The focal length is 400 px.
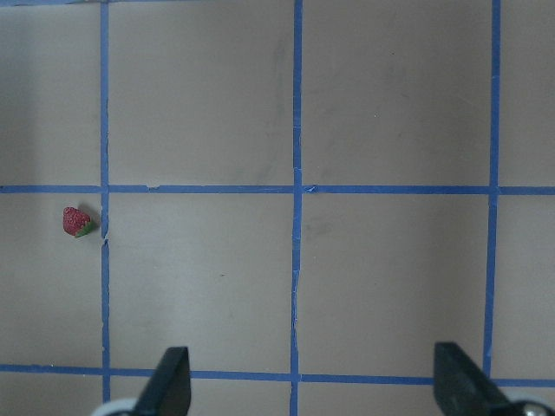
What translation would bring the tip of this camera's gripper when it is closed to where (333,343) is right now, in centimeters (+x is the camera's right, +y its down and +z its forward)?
(5.6, 11.1, 34.5)

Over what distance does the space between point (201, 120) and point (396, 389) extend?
417 mm

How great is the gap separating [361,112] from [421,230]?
16.3 centimetres

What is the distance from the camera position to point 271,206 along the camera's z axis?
19.76 inches

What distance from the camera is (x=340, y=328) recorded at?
0.51 m

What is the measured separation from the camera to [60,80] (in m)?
0.51

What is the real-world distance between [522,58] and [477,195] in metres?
0.17

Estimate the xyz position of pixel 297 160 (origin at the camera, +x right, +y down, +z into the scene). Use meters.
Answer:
(0.022, -0.060, 0.498)

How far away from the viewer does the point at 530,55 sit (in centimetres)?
47.8

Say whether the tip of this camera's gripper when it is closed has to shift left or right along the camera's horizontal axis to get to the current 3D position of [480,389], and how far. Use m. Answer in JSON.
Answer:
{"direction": "right", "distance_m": 0.045}

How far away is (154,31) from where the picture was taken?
0.50m

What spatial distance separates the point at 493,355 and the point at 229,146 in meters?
0.42

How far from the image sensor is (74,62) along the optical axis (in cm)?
50.6

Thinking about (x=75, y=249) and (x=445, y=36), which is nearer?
(x=445, y=36)

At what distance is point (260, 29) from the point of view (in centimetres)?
49.3

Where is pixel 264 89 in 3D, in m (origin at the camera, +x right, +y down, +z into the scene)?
(-0.017, -0.148, 0.496)

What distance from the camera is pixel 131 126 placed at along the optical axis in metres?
0.51

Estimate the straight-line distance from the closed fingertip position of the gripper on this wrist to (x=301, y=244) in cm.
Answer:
34.2

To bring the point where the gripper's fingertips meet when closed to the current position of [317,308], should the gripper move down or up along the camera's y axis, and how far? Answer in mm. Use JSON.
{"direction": "down", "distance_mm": 67}

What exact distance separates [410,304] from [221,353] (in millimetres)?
246

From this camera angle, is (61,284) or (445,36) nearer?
(445,36)

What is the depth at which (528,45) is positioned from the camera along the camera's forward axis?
0.48m

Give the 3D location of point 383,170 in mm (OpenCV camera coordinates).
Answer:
(128, -48, 493)

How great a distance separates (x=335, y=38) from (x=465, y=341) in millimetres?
405
